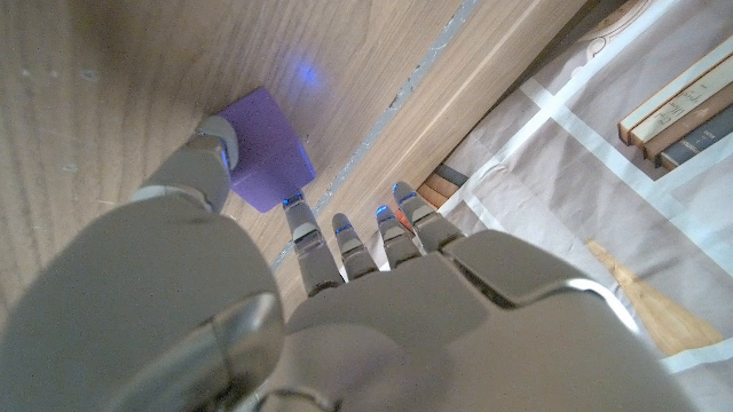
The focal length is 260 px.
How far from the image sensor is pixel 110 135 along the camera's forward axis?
113 millimetres

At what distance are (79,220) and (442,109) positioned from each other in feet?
1.028

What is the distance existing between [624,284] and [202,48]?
0.484m

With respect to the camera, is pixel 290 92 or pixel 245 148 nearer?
pixel 245 148

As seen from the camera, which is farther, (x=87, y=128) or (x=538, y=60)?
(x=538, y=60)

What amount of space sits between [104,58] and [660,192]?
486 millimetres

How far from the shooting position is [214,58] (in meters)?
0.115

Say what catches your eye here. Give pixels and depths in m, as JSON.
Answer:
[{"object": "purple block", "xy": [272, 149], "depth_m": 0.125}]

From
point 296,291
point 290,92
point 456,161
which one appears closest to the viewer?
point 290,92

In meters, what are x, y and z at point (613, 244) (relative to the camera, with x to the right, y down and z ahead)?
(0.324, 0.038, 0.329)

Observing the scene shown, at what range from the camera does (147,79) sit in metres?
0.106

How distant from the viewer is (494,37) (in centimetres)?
24.3

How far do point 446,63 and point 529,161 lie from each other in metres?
0.229

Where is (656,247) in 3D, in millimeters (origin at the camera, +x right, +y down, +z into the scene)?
(353, 39, 306)

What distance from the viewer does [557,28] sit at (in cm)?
31.7

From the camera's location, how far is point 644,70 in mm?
291

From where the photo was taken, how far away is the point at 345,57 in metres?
0.158

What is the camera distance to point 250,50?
0.121 meters
